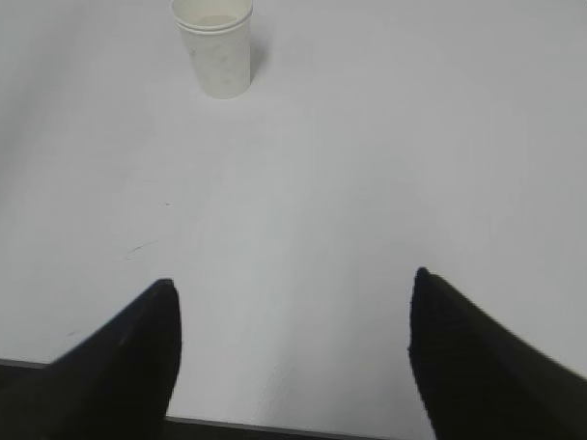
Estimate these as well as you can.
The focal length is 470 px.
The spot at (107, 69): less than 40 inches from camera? yes
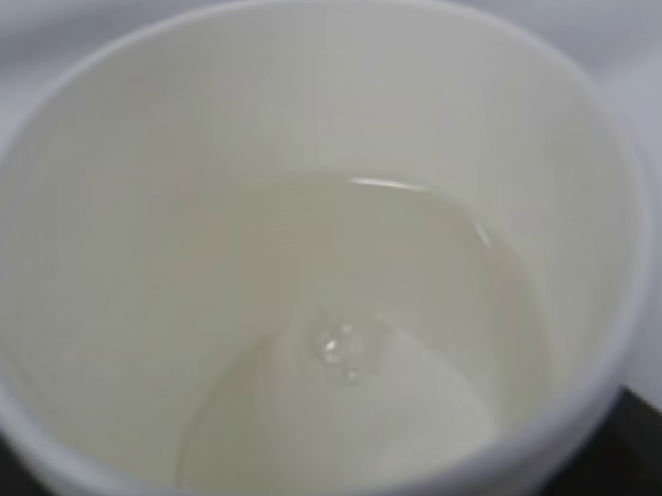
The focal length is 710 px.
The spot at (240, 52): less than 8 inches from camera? yes
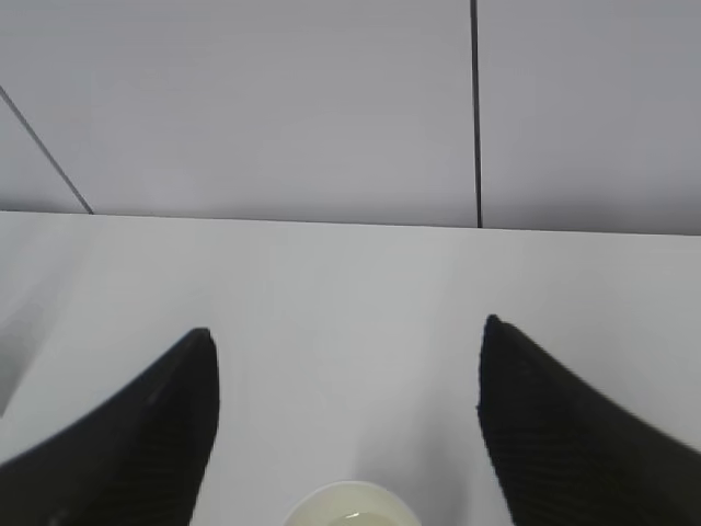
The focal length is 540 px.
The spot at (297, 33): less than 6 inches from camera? no
